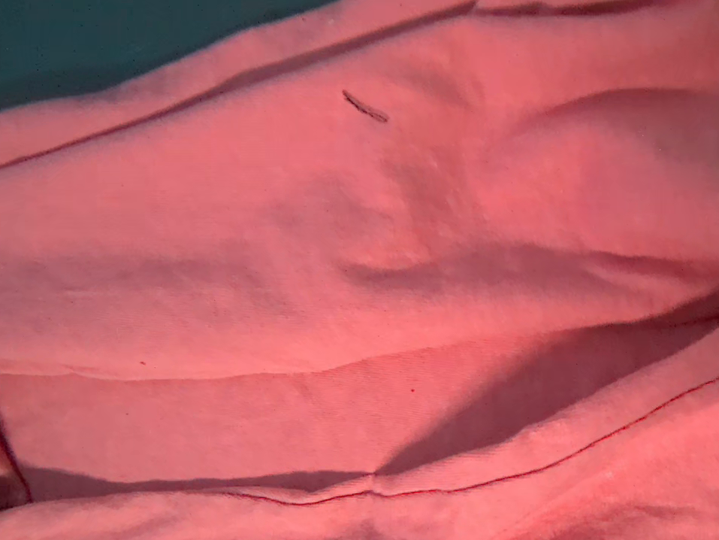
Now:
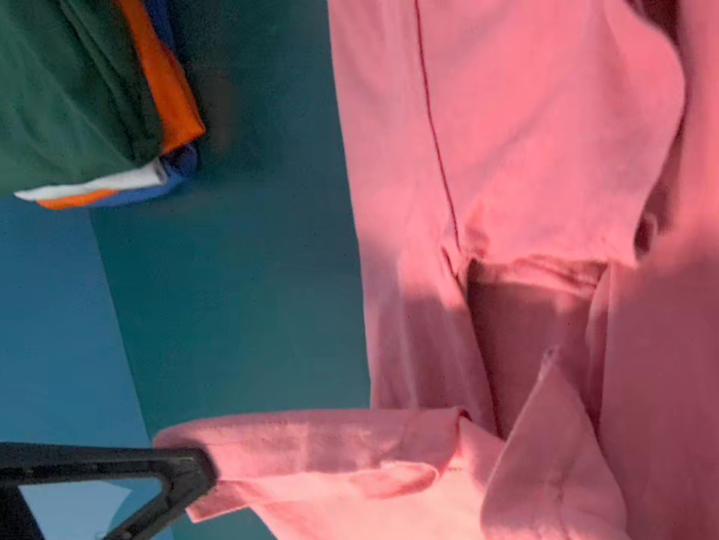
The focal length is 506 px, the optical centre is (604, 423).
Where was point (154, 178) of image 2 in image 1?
out of view
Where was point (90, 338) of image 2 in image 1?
out of view
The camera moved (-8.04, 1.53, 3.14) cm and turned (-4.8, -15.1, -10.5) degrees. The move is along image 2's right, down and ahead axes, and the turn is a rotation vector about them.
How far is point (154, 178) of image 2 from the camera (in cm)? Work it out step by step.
Same point in image 1: out of view, so can't triangulate
Depth ≈ 33.3 cm
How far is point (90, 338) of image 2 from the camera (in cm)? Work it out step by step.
Same point in image 1: out of view, so can't triangulate
Depth ≈ 52.6 cm
